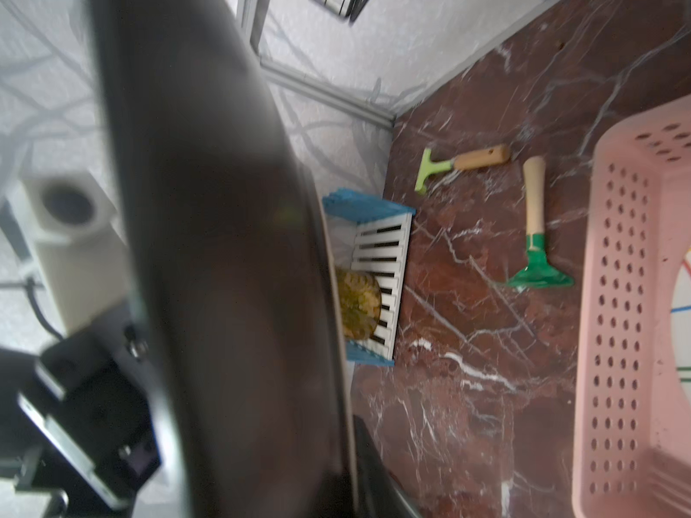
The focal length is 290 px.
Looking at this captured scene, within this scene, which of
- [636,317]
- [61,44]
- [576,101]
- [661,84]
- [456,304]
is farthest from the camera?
[61,44]

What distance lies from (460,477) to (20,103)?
941 millimetres

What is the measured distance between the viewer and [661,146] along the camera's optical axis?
25.7 cm

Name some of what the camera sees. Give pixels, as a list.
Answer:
- dark underside (205, 225)

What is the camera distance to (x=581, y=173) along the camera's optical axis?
1.146ft

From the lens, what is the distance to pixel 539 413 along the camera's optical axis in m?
0.34

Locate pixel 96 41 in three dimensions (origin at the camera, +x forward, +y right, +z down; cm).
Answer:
(4.6, -4.3, -3.5)

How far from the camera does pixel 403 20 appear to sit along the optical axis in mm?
514

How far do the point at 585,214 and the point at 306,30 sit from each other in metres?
0.54

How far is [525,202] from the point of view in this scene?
39.9cm

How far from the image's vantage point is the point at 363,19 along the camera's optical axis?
0.52m

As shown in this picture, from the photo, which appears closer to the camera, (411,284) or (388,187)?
(411,284)

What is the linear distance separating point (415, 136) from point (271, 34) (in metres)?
0.35

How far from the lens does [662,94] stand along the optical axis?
0.30 meters

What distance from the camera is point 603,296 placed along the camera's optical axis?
25.2cm

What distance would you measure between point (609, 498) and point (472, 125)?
0.46 metres

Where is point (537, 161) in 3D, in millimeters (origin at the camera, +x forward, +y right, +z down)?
(370, 227, -109)

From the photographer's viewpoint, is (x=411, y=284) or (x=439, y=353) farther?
(x=411, y=284)
